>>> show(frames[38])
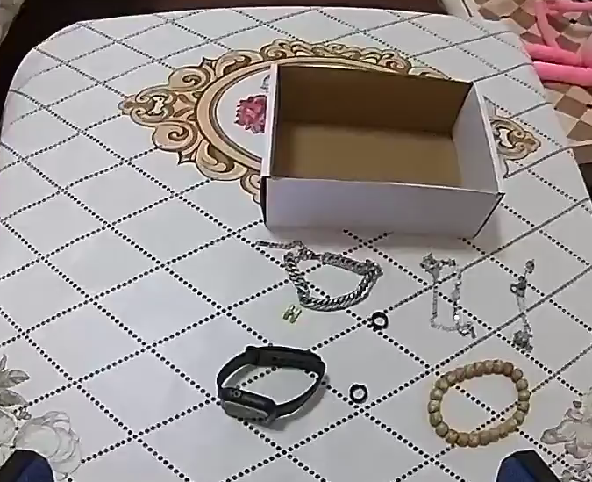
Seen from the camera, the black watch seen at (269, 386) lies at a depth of 380 mm.
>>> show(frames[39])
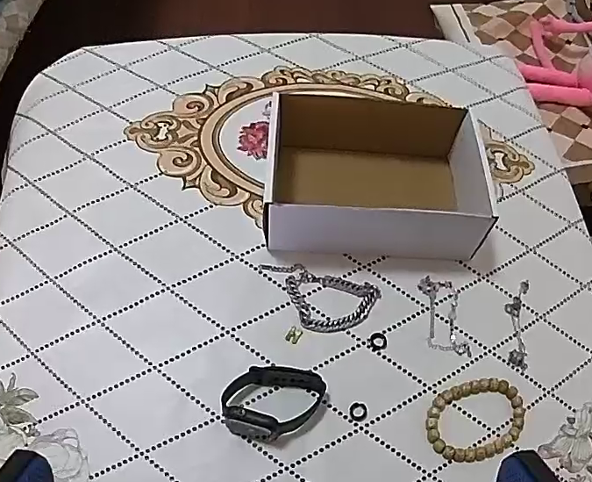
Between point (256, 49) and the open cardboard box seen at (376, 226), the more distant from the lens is point (256, 49).
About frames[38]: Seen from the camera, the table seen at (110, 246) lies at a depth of 429 mm.
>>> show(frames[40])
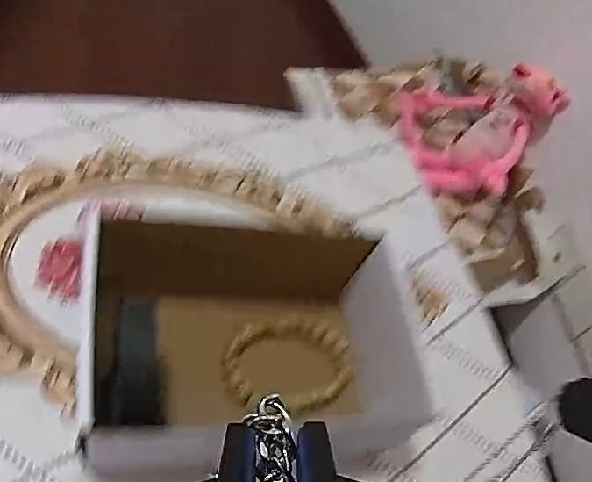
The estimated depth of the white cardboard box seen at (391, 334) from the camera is 318 mm.
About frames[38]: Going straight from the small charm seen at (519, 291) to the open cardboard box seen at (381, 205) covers 143 mm.
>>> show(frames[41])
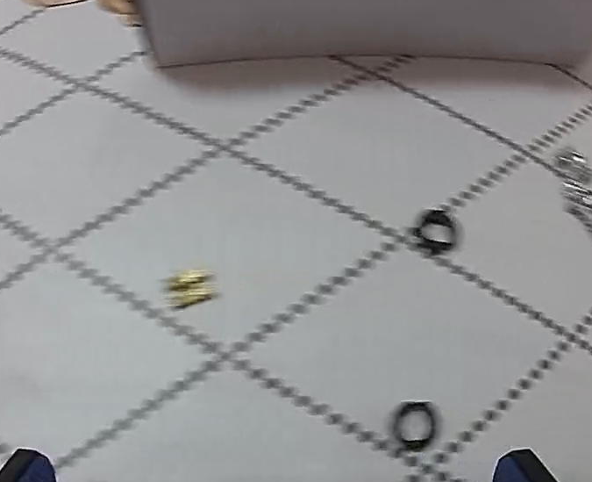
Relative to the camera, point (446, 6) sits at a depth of 176 mm.
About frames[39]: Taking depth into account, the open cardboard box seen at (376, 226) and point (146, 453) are 245 mm apart.
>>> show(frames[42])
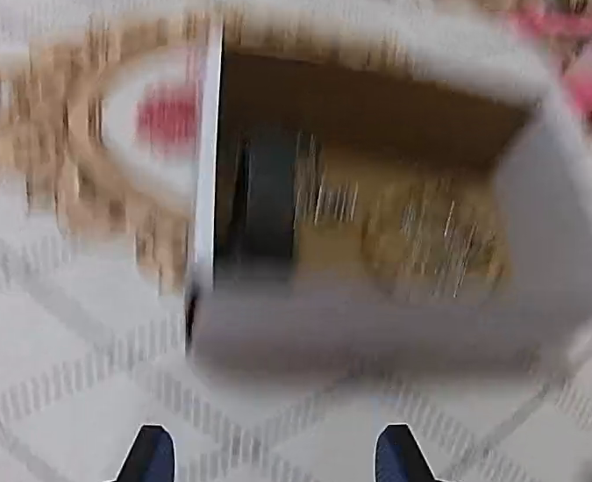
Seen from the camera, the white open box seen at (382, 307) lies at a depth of 183 mm.
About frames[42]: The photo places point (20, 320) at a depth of 205 mm.
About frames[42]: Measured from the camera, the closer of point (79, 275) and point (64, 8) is point (79, 275).
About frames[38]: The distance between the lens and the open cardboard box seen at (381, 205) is 408 mm.
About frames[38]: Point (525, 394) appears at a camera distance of 379 mm.
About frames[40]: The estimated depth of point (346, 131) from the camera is 518 mm.
